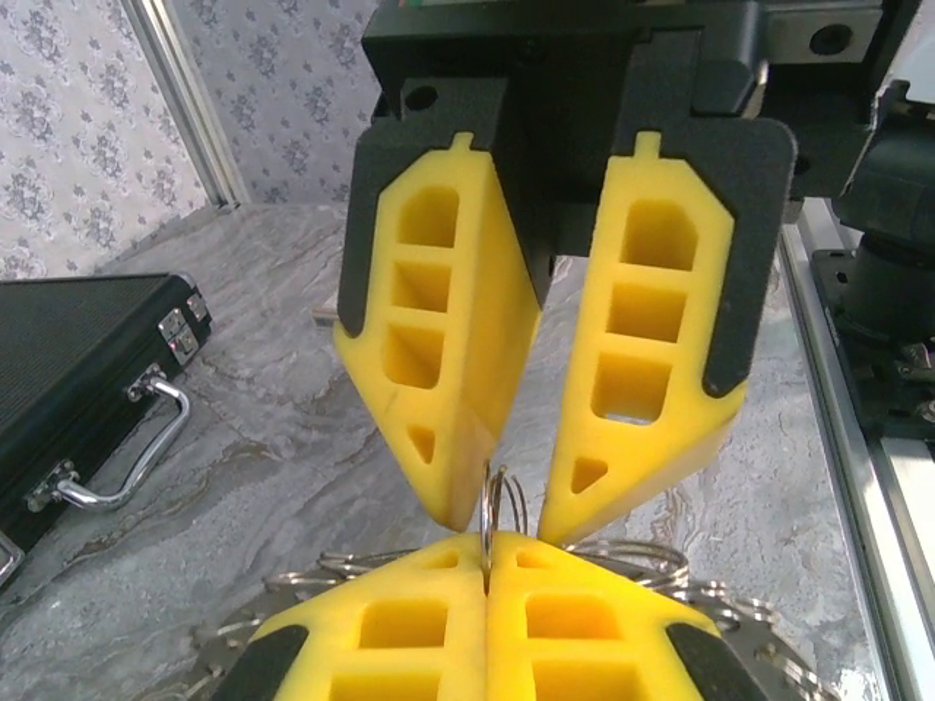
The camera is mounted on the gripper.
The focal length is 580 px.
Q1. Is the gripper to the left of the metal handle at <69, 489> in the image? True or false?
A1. False

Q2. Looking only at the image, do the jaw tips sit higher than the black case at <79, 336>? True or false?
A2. False

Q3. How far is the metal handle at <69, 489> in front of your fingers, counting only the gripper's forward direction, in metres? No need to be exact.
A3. 0.20 metres

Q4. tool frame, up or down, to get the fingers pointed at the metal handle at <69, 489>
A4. Down

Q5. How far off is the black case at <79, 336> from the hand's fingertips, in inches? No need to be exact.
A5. 17 inches

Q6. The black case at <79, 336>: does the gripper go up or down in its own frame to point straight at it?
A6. Down

